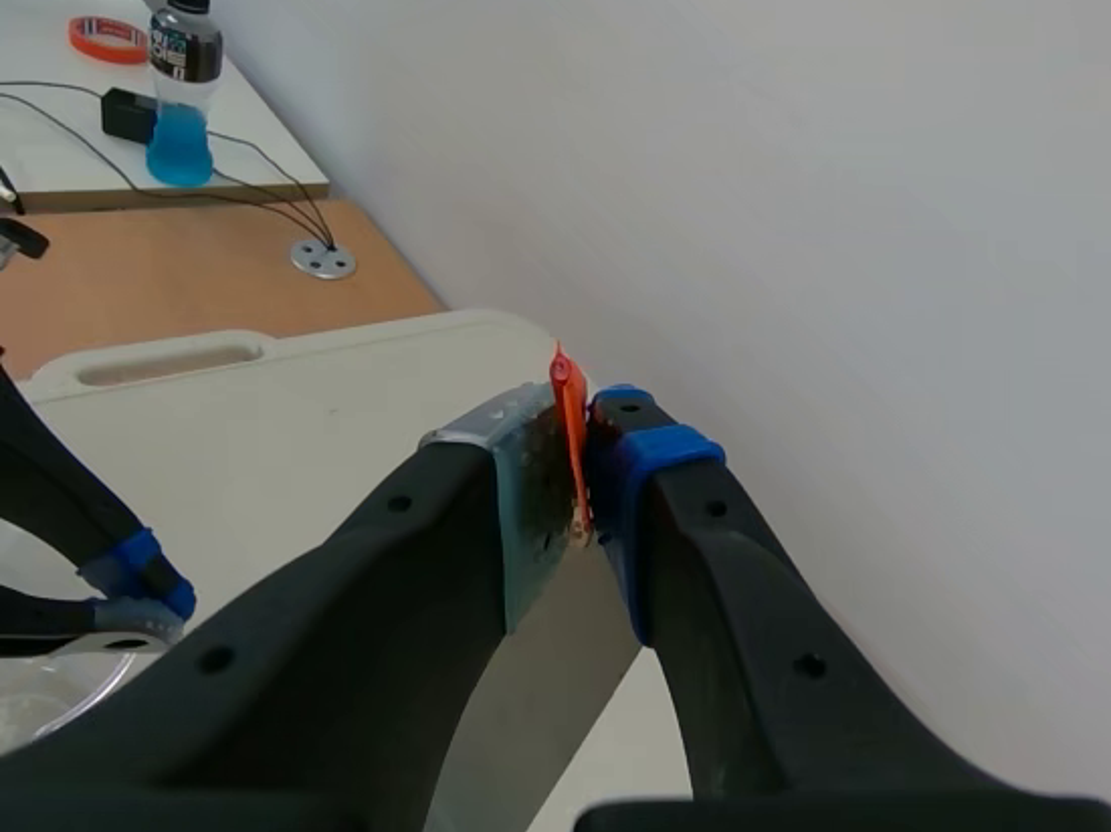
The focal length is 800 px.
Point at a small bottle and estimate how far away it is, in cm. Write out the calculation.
Location: (186, 43)
Opposite edges: (155, 84), (214, 85)
Size in the image = √((214 − 155)² + (85 − 84)²) = 59 px
Physical size ≈ 6.2 cm
Distance from the camera = focal length × physical size ÷ size in the image = 800 × 6.2 ÷ 59 = 84.1 cm
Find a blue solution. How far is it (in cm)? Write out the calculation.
Location: (182, 160)
Opposite edges: (179, 104), (179, 184)
Size in the image = 184 − 104 = 80 px
Physical size ≈ 9.0 cm
Distance from the camera = focal length × physical size ÷ size in the image = 800 × 9.0 ÷ 80 = 90.0 cm
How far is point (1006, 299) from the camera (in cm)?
53.5
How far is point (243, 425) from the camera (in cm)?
46.2
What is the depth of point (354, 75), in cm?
98.1
